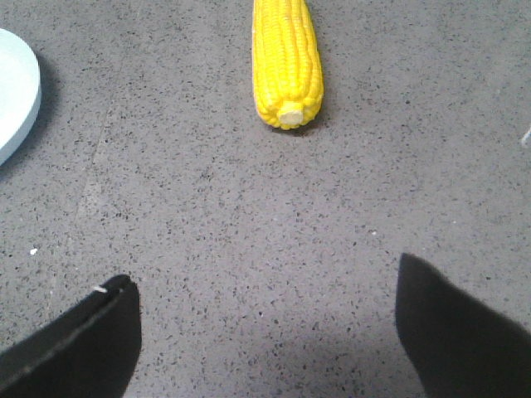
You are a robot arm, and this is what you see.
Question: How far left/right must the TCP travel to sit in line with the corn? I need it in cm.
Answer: 1.2 cm right

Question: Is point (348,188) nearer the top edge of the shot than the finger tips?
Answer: yes

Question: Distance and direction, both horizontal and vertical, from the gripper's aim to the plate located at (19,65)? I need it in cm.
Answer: 20.5 cm left, 4.7 cm up

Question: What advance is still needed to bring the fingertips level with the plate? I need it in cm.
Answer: 25.4 cm

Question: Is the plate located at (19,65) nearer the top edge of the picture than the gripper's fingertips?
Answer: yes

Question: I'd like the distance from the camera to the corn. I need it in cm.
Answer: 28.7 cm

